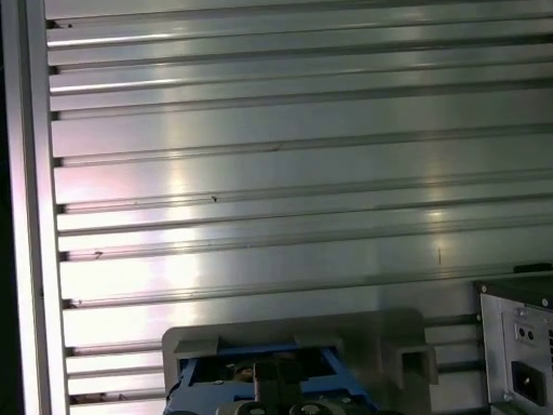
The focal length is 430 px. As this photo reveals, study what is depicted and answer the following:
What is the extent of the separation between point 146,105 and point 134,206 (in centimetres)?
8.7

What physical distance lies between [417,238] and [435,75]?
0.469ft

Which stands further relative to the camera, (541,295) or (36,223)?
(36,223)

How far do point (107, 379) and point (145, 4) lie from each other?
0.321 metres

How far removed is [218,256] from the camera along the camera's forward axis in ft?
1.178

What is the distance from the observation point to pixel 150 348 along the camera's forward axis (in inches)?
13.76

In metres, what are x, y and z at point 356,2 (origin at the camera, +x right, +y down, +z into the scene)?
(0.070, -0.180, 0.383)

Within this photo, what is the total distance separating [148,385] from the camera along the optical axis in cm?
34.8

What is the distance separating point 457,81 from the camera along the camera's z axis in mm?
383

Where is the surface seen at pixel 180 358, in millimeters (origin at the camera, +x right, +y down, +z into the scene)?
(-71, 111, 309)

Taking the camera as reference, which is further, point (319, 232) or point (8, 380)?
point (8, 380)

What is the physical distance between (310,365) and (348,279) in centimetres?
8.8

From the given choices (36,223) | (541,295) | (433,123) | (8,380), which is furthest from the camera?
(8,380)

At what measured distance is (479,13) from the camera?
389 millimetres

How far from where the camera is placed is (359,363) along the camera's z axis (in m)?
0.359

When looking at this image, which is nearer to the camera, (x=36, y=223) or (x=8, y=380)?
(x=36, y=223)

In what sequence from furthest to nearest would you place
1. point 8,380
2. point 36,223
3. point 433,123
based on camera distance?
point 8,380
point 433,123
point 36,223

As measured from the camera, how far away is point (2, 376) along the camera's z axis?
43.61 inches

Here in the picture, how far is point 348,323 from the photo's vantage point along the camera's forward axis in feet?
1.184

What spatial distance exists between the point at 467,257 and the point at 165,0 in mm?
341

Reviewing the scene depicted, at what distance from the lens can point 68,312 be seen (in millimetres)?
345

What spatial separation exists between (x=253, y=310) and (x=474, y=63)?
288 mm

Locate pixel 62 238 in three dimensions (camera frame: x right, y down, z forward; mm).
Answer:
(-181, 26, 349)
